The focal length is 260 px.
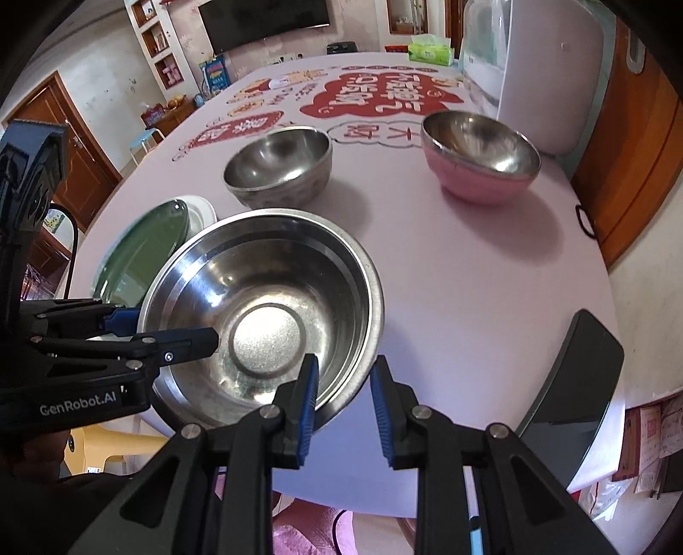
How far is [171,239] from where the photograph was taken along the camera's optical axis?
217 mm

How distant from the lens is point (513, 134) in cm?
19.2

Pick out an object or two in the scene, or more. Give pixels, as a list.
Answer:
- wall television [265,16]
- green tissue box [429,51]
- white appliance [550,72]
- dark flat slab [572,376]

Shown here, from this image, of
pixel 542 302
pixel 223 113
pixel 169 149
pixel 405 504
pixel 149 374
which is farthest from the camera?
pixel 223 113

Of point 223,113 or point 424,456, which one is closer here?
point 424,456

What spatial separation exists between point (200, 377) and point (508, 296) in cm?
23.6

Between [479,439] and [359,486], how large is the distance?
0.361 feet

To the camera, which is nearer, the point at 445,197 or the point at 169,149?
the point at 445,197

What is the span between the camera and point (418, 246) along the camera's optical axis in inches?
8.43

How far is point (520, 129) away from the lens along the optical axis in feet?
0.78

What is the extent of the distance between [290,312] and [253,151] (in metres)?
0.19

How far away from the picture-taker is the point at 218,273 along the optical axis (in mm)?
175

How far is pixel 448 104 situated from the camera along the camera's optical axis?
0.35m

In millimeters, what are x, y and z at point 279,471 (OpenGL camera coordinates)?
(-43, -121, -145)

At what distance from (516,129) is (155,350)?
1.418 feet

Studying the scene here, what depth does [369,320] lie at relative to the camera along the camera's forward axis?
0.401 feet

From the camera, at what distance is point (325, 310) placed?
0.17 metres

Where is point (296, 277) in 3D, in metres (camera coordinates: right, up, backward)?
(-0.032, 0.012, -0.179)
